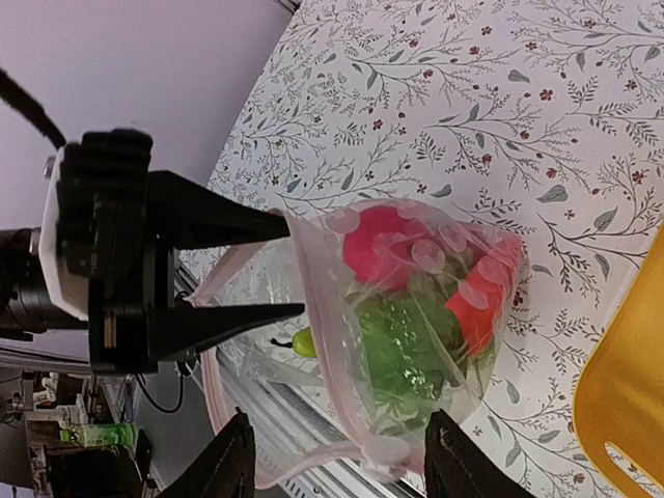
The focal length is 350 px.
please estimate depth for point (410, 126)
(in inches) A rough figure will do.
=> I'd estimate 18 in.
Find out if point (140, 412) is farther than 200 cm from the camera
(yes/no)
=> no
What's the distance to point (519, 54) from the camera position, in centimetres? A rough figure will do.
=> Its depth is about 36 cm.
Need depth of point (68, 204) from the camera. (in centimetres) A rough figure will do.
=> It's 7 cm away.
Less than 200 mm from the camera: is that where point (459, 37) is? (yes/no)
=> no
